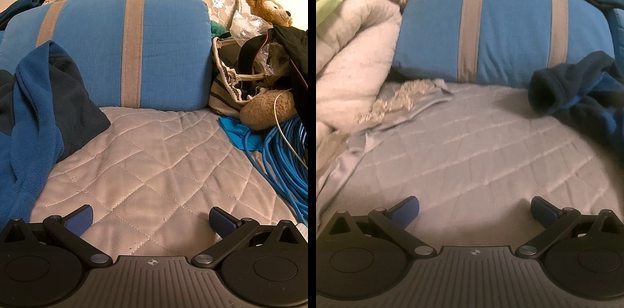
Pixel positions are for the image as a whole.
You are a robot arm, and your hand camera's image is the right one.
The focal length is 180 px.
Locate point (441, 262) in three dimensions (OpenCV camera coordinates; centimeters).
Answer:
(-1.0, 3.9, 5.4)

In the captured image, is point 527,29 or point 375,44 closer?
point 375,44

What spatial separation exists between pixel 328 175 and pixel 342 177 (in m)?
0.026

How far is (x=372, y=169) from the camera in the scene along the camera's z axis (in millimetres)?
178

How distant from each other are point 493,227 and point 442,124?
17.7cm

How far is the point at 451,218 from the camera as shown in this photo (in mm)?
134

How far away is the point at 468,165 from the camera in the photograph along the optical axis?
18.5 centimetres

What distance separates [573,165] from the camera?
0.179m

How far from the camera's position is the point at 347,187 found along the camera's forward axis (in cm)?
15.6

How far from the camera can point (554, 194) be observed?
0.489 feet

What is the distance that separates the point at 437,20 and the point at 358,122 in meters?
0.272

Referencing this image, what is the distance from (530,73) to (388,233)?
39.2 centimetres

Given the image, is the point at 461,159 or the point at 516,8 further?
the point at 516,8

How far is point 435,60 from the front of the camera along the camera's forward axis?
1.137 ft

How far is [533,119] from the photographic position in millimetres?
268

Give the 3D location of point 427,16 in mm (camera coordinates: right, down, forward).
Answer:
(-101, -314, 302)

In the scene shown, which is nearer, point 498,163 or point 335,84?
point 498,163

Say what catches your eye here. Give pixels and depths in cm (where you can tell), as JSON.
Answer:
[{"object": "quilted grey bedspread", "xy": [477, 154], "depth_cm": 20.2}, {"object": "rolled white duvet", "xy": [334, 83], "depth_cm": 21.3}, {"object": "lace-trimmed grey cloth", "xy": [406, 106]}]
